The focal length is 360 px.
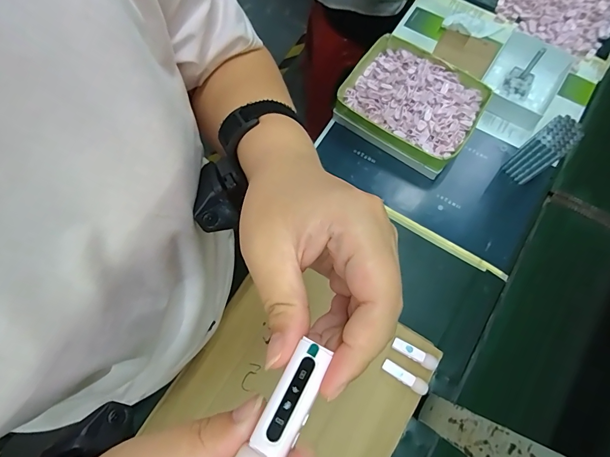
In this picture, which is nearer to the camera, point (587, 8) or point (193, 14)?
point (193, 14)

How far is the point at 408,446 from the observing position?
1.731 ft

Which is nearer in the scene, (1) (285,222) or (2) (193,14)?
(1) (285,222)

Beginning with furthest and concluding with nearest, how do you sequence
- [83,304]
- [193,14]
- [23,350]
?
[193,14] > [83,304] > [23,350]

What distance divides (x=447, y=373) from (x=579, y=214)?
37.0 cm

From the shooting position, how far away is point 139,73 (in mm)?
198

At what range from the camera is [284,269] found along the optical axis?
0.160 meters

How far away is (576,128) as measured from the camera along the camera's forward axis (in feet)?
1.771

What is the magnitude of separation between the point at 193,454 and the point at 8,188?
0.142m

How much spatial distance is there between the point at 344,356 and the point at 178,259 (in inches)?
6.49

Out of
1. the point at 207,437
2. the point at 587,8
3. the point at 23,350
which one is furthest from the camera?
the point at 587,8

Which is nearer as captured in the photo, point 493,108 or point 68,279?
point 68,279

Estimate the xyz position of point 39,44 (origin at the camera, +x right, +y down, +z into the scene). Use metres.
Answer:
(-0.115, -0.079, 0.159)

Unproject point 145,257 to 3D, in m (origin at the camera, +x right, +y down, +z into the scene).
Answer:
(-0.102, 0.019, 0.234)

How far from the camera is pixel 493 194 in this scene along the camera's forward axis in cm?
64.6

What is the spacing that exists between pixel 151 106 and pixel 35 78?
0.057m

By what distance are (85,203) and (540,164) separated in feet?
2.073

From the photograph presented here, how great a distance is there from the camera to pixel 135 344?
25.6 centimetres

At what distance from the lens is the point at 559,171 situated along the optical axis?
0.642 metres

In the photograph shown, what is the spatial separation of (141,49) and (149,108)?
30 mm

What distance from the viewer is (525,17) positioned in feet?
2.395

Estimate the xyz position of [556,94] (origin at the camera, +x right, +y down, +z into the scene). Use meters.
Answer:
(0.476, -0.255, 0.680)

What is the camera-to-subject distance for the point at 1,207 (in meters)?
0.168
